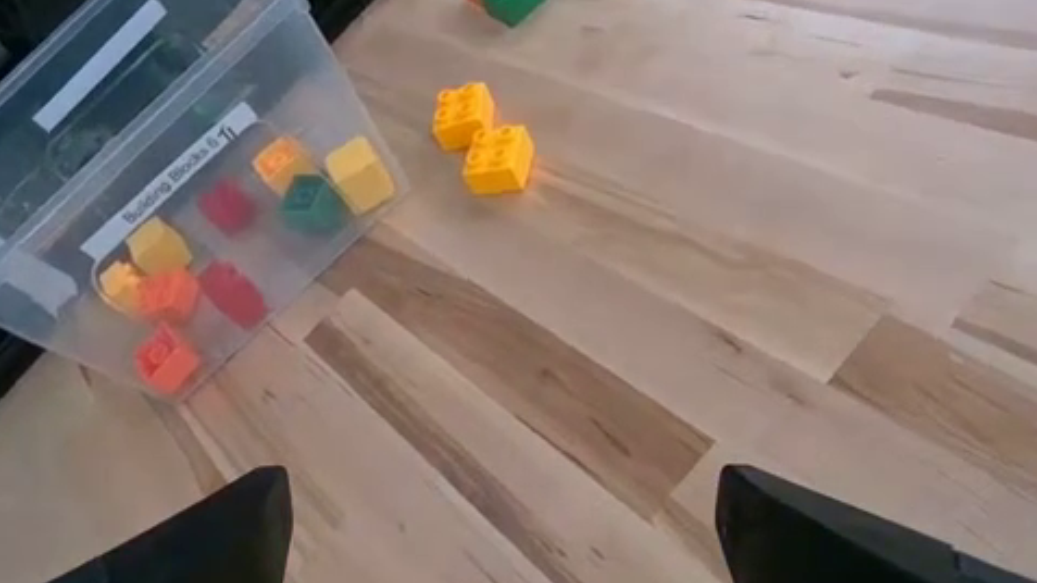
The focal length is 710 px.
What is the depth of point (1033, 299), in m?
0.26
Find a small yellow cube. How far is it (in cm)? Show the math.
Position in the image: (357, 172)
Endpoints: (337, 189), (381, 162)
Size in the image = √((381 - 337)² + (189 - 162)²) = 52 px
Actual size ≈ 3.1 cm
Depth = focal length × actual size / size in the image = 710 × 3.1 / 52 = 42.3 cm
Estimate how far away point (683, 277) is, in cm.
33.2
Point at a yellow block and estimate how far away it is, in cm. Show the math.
Position in the image: (503, 146)
Endpoints: (466, 160), (531, 160)
Size in the image = 531 - 466 = 65 px
Actual size ≈ 3.7 cm
Depth = focal length × actual size / size in the image = 710 × 3.7 / 65 = 40.4 cm
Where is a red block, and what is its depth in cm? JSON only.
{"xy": [227, 286], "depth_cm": 41.0}
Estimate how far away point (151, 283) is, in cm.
37.8
